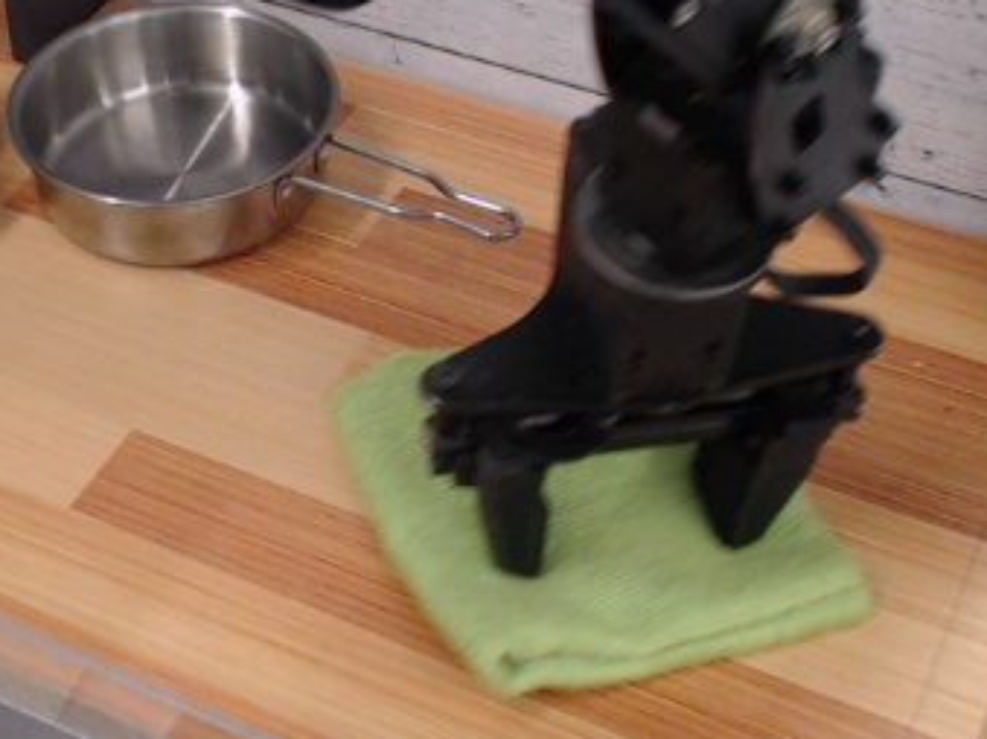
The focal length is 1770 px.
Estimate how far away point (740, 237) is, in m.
0.344
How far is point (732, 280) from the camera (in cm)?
34.2
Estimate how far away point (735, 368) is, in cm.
38.6
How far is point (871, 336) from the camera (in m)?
0.391
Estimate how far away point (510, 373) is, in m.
0.386
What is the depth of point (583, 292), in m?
0.382
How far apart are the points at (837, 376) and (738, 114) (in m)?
0.100
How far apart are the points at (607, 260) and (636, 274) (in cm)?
0.7
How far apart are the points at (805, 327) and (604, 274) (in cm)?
6.8
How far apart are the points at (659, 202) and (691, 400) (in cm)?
6.3
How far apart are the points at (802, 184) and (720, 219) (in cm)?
1.6
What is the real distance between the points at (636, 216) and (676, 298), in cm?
1.8
